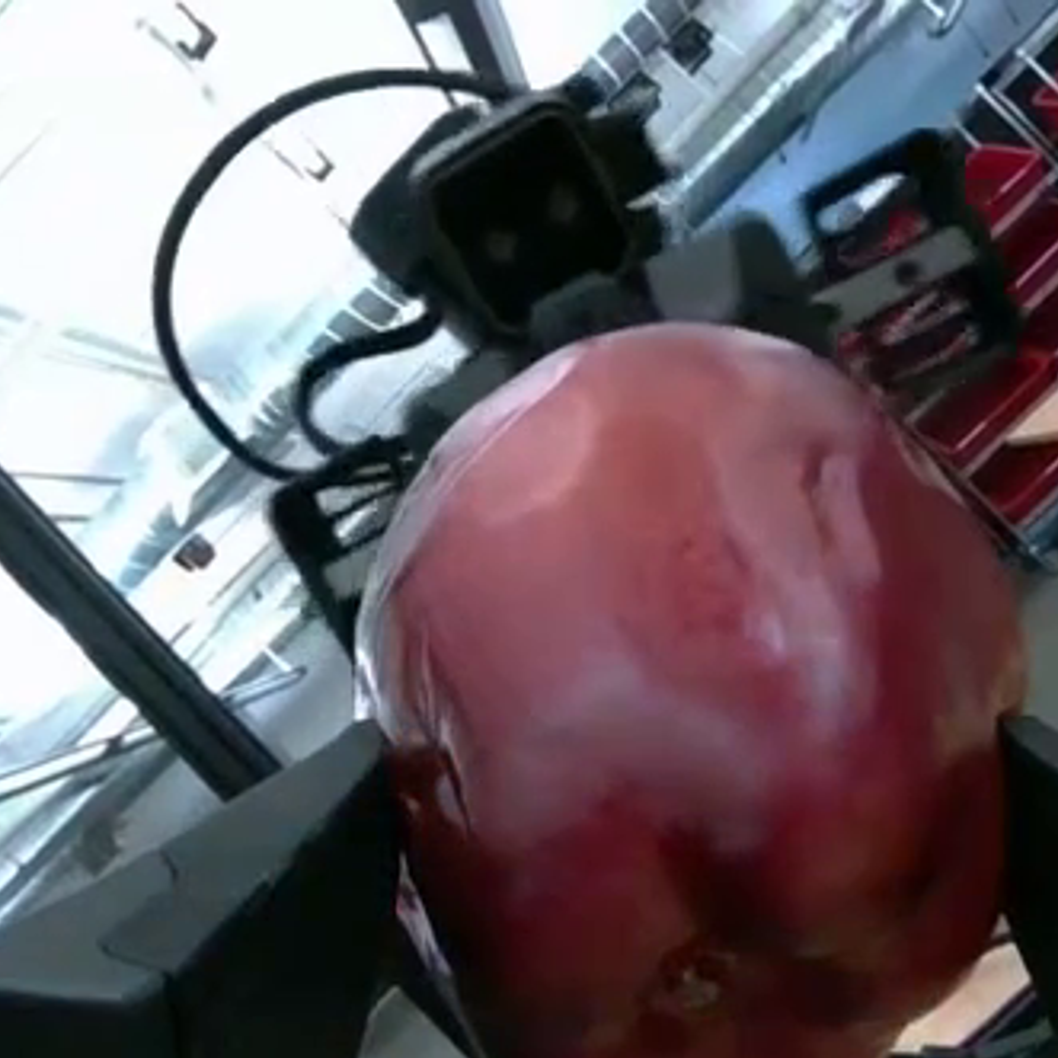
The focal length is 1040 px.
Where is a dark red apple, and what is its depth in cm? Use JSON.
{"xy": [692, 637], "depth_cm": 8.3}
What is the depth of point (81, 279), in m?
3.16
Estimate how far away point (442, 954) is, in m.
0.09
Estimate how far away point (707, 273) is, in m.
0.23
